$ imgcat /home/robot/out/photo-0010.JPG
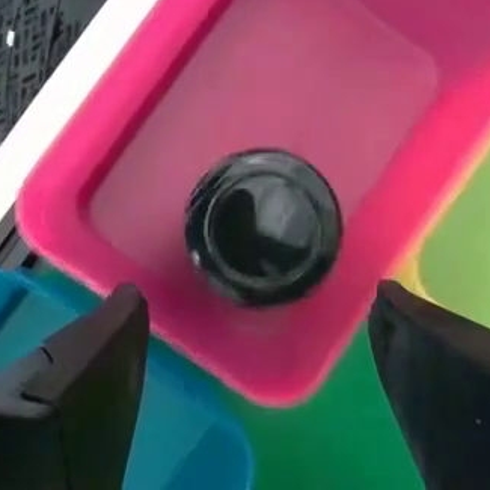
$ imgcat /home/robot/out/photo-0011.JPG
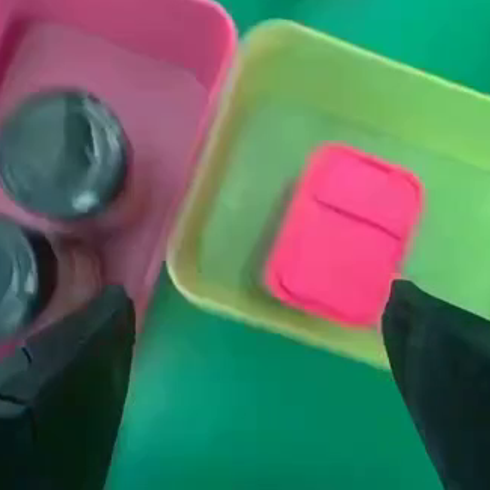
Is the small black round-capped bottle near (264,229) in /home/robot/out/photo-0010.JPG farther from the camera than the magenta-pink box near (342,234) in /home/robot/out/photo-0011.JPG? no
